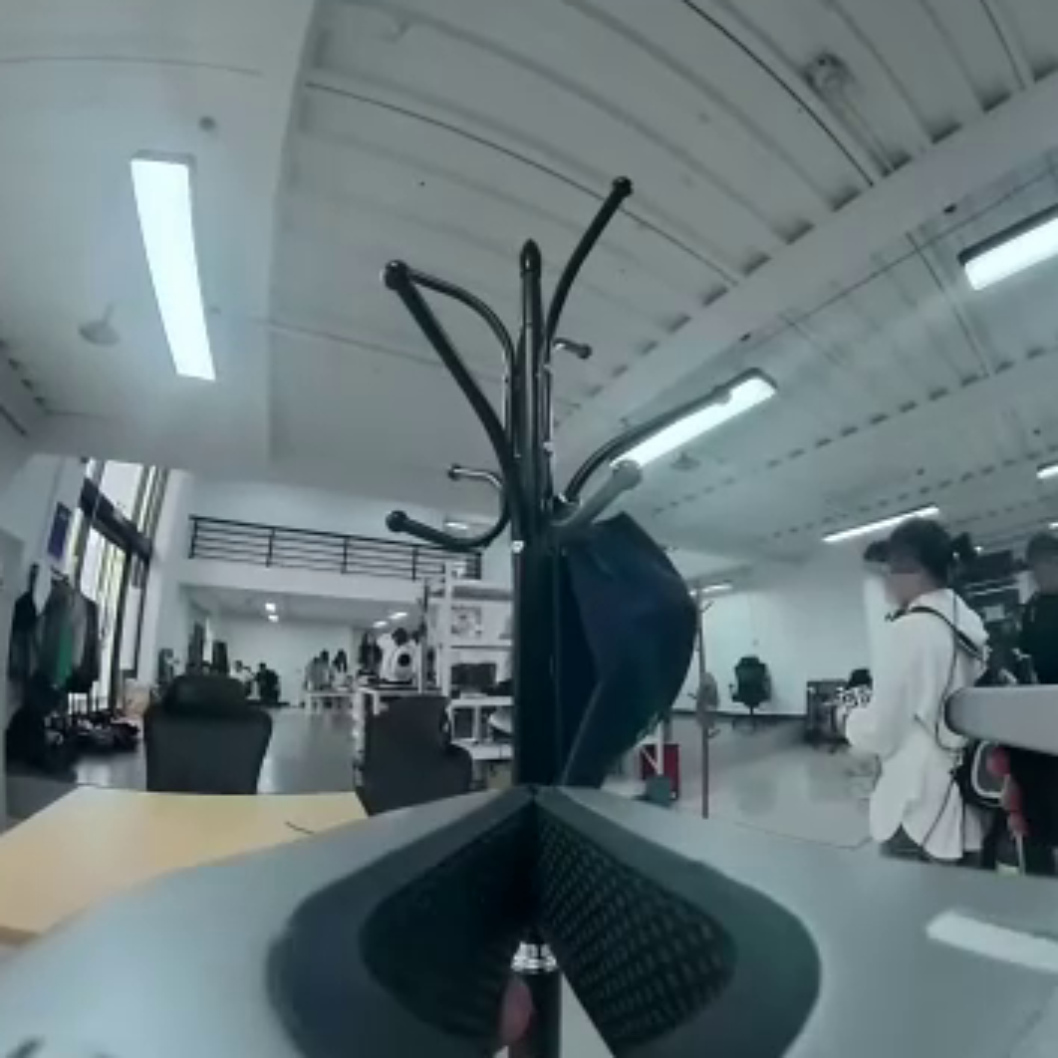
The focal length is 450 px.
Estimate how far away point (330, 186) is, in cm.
123.2
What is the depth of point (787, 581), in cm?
482.1
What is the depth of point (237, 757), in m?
1.443
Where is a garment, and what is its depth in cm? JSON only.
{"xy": [922, 667], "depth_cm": 97.9}
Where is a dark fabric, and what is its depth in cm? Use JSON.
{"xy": [629, 614], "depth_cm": 33.2}
